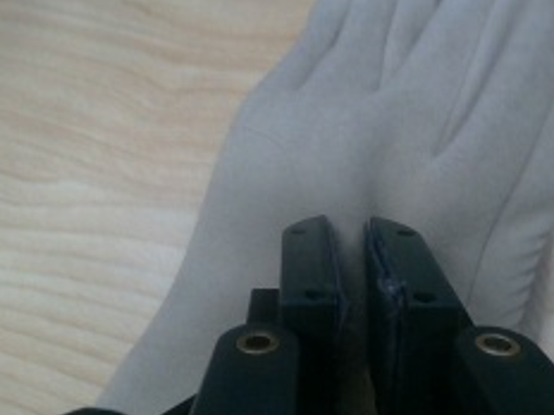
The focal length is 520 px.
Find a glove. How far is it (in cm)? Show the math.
Pixel: (409, 125)
Endpoints: (234, 125), (545, 254)
Size in the image = √((545 − 234)² + (254 − 125)²) = 337 px
Actual size ≈ 7.6 cm
Depth = focal length × actual size ÷ size in the image = 520 × 7.6 ÷ 337 = 11.7 cm
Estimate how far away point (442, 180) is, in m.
0.104
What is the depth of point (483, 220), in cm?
10.6
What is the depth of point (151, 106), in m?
0.187
